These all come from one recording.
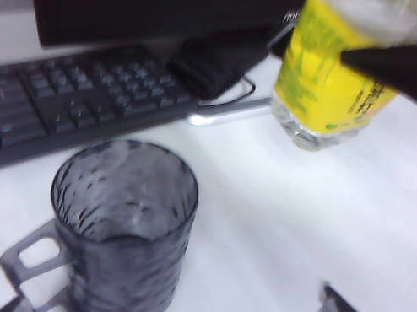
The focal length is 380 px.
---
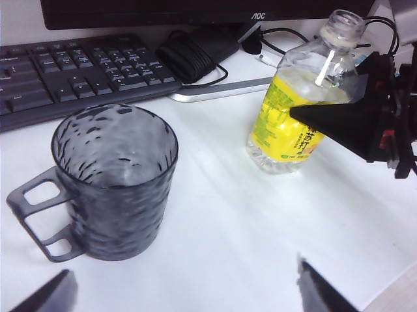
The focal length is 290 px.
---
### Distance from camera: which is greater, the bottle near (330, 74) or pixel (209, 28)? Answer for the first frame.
pixel (209, 28)

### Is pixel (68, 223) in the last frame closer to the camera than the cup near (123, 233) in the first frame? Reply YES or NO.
YES

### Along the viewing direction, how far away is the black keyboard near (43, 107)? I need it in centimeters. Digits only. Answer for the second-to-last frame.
36

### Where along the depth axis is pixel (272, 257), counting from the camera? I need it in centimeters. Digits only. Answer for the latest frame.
26

